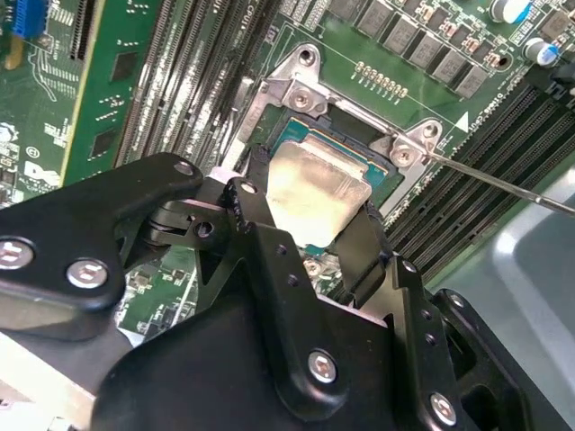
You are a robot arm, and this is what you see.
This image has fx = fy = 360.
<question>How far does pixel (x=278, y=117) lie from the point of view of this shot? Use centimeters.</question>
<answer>13.6 cm</answer>
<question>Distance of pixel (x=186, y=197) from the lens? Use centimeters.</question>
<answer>10.0 cm</answer>
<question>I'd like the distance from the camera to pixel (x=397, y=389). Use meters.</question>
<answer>0.073 m</answer>
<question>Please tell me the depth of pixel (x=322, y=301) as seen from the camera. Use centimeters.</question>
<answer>8.7 cm</answer>
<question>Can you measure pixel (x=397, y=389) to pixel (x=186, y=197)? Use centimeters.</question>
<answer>7.1 cm</answer>
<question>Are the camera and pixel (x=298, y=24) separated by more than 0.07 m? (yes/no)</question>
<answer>yes</answer>
